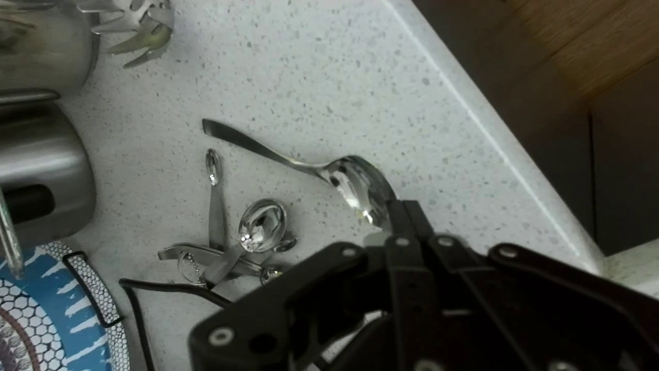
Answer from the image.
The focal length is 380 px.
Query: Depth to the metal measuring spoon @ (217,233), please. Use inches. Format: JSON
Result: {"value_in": 11.2}
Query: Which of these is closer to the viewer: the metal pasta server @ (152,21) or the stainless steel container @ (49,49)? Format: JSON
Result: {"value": "metal pasta server"}
